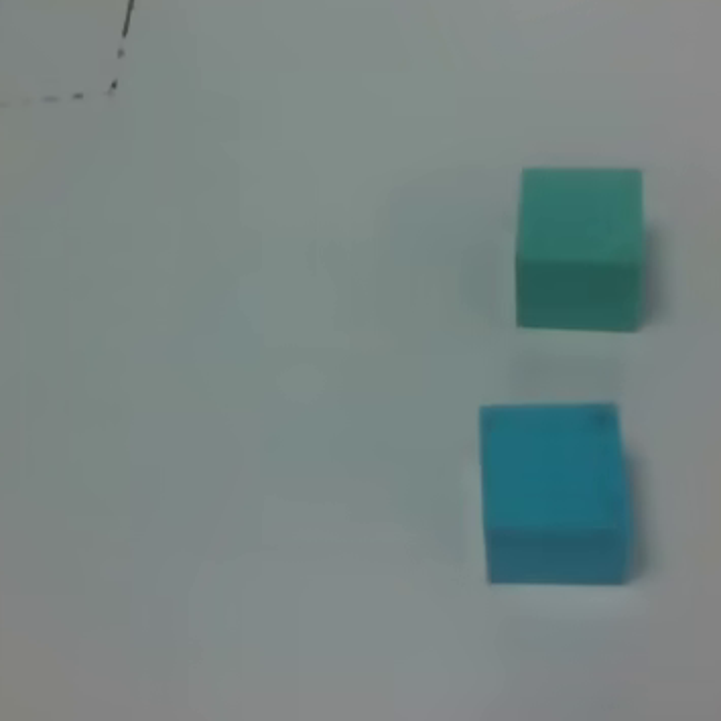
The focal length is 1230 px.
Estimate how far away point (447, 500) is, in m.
0.391
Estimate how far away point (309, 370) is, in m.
0.431
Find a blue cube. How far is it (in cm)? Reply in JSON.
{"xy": [555, 484], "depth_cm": 35.1}
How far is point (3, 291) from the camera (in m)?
0.475
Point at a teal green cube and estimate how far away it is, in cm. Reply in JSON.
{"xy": [581, 216], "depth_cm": 40.2}
